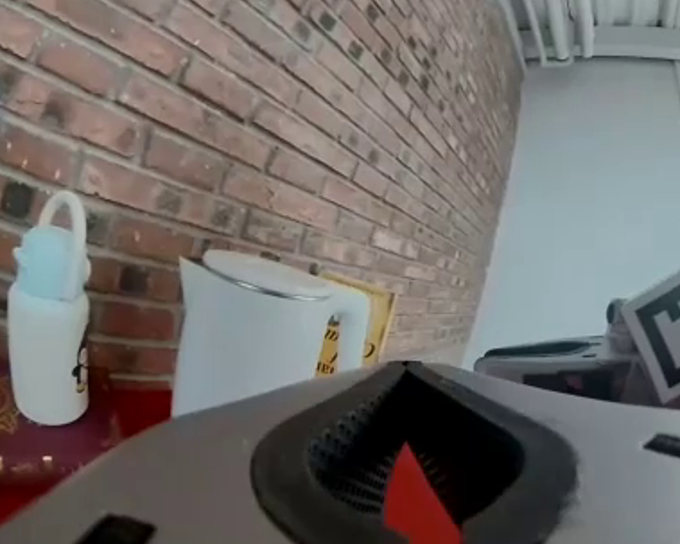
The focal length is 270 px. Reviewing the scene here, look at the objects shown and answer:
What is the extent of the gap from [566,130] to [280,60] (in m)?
1.645

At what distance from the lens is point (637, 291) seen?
0.821m

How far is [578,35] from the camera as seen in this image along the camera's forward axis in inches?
29.70

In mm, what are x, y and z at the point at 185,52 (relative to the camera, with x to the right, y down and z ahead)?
(-227, -283, 286)

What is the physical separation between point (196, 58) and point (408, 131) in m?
0.515

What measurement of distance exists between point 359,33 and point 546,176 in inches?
52.88

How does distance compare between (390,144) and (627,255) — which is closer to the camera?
(390,144)

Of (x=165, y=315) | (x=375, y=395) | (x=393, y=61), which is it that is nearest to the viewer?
(x=375, y=395)

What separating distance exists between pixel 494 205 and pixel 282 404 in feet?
4.759

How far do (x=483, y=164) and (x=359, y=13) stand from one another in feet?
2.805

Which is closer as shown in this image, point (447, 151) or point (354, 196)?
point (354, 196)

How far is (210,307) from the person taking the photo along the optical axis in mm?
227

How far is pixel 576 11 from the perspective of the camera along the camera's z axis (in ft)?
2.071

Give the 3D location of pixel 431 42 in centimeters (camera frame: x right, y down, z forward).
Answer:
(23.8, -66.6, 58.5)

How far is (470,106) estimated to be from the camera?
0.827 metres

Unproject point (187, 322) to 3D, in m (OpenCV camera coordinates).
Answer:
(-0.139, 0.047, 0.242)

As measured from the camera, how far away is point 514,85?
1123 mm

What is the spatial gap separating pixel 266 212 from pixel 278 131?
0.447 feet

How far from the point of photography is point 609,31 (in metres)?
0.737

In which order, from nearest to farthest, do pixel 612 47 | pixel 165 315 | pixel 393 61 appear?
1. pixel 165 315
2. pixel 393 61
3. pixel 612 47

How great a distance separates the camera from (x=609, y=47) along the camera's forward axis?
772mm

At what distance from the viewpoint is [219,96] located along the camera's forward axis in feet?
1.115
